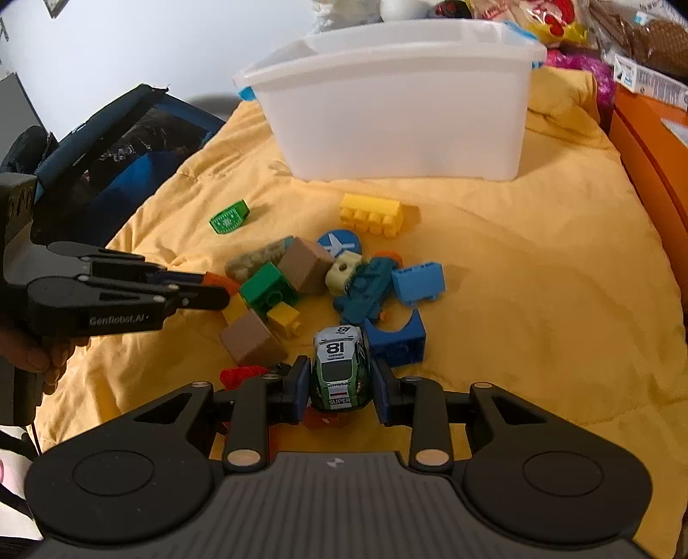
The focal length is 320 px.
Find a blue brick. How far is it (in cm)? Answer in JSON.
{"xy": [419, 282], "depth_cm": 20.8}
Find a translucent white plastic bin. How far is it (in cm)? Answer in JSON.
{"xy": [419, 97], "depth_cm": 22.4}
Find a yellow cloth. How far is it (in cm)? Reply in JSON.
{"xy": [560, 305], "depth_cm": 18.1}
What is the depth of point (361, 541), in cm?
3.7
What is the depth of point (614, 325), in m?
0.16
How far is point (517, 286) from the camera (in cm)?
20.0
